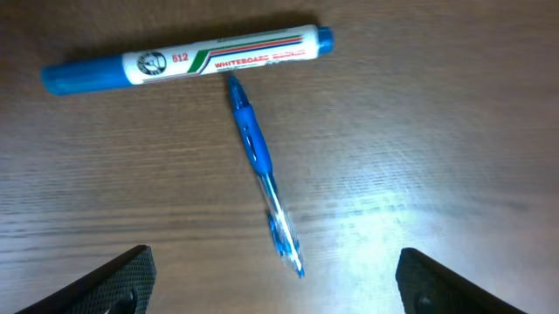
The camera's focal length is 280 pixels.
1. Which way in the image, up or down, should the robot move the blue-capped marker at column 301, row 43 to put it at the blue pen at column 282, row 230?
down
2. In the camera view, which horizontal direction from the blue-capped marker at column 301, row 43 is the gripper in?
left
